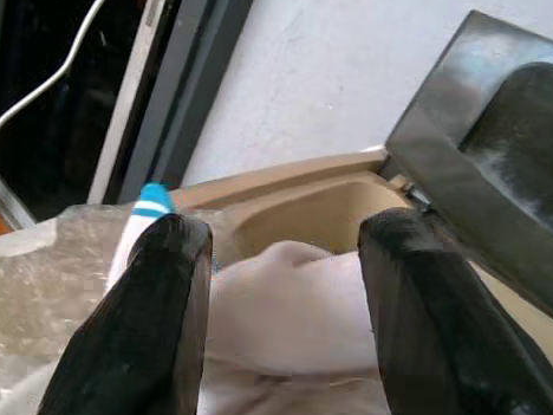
> depth check: point (4,252) vs point (240,19), which is farther
Point (240,19)
> Where along the depth axis is point (521,153), counting from the camera (mm)?
Approximately 377 mm
> Point (19,283) is how far from the camera (mm)?
Approximately 175 mm
> More than 140 mm between the camera and point (215,186)? True or false?
True
> Tell me the distance from the viewpoint to point (231,159). Report lengths in mm.
Approximately 788 mm
> I want to know how far point (210,194) is from the camera. Report lengths in mm.
Approximately 275 mm
